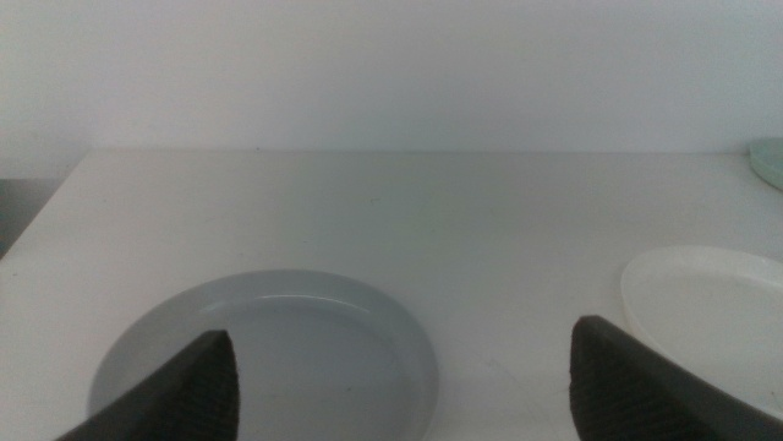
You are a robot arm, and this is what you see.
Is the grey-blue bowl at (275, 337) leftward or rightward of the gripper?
left
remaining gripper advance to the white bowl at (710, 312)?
24.6 centimeters
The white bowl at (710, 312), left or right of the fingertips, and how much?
right by 22.7 centimeters
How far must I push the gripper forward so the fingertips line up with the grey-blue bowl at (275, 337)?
20.1 centimeters
